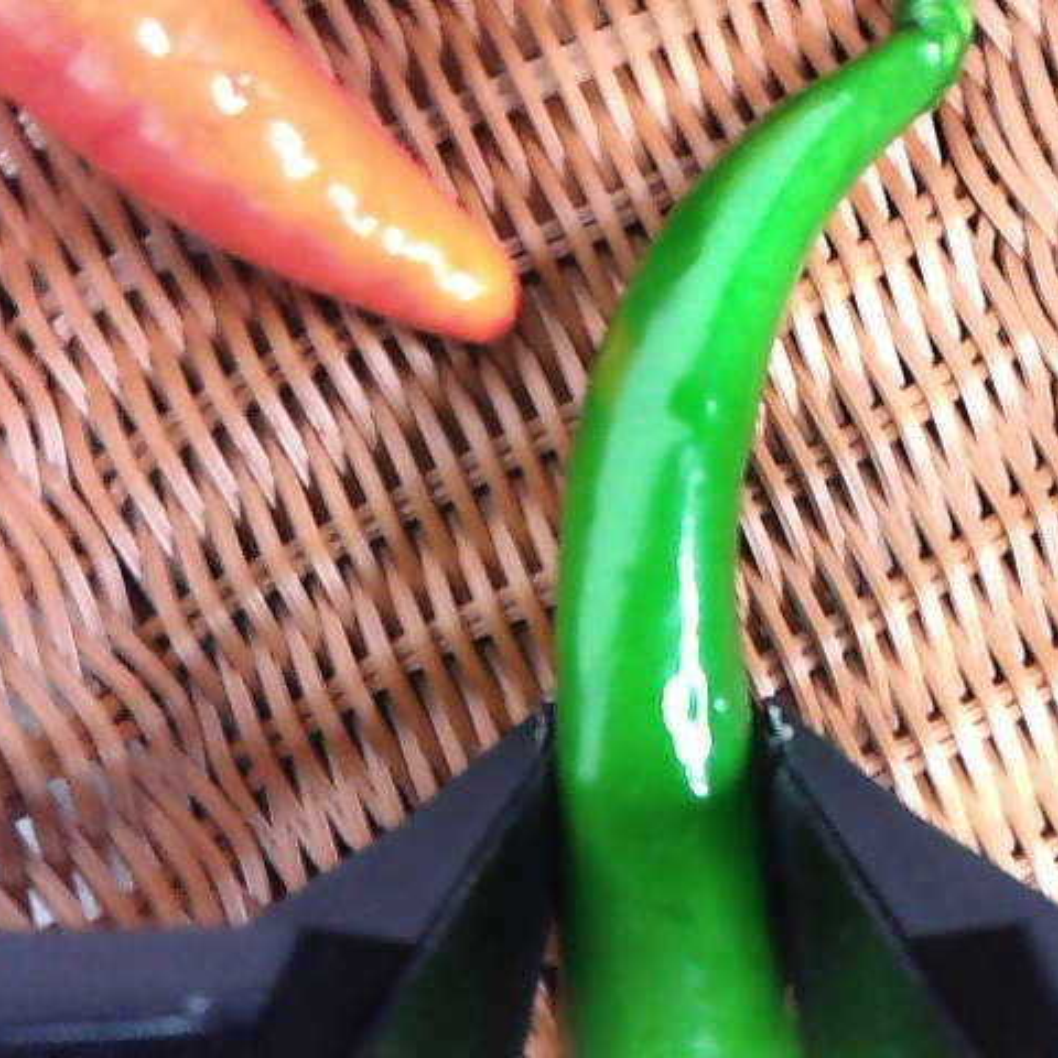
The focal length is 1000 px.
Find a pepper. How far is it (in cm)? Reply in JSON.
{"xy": [192, 100], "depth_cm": 11.1}
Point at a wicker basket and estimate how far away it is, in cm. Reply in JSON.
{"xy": [252, 516], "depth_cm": 14.1}
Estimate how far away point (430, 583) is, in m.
0.143
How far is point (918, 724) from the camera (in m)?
0.147
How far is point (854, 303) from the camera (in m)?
0.147
